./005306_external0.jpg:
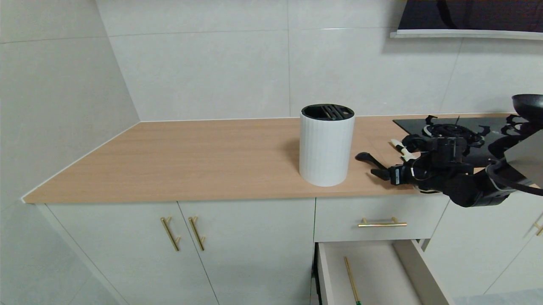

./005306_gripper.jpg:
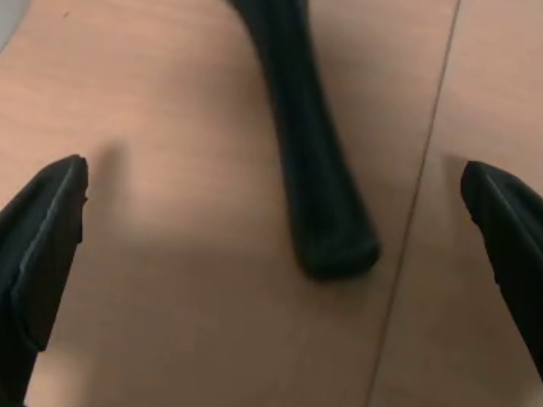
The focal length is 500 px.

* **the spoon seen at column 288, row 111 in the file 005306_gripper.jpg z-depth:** 6 in
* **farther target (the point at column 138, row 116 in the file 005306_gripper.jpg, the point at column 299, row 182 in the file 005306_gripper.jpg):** The point at column 138, row 116 in the file 005306_gripper.jpg
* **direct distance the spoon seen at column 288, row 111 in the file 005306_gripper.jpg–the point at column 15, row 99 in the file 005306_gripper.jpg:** 4 in
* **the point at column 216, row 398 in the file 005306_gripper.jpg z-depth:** 5 in
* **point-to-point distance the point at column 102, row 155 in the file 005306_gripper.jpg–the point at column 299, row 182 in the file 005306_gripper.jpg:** 3 in
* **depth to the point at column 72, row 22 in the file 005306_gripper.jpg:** 8 in
